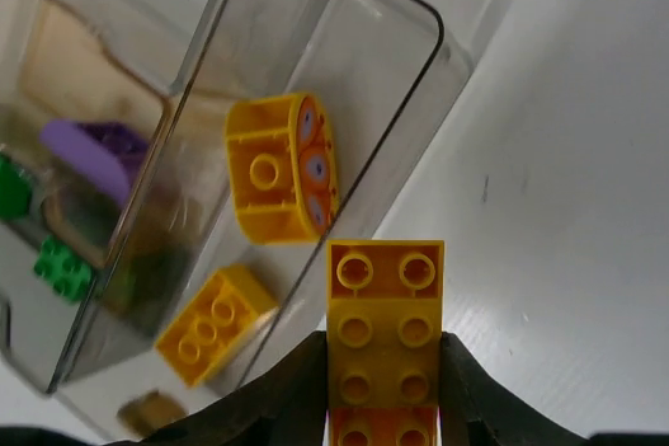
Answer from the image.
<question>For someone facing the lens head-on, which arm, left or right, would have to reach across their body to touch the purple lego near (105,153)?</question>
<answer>left</answer>
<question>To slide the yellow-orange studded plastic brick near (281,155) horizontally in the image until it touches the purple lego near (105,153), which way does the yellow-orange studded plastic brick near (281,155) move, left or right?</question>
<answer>left</answer>
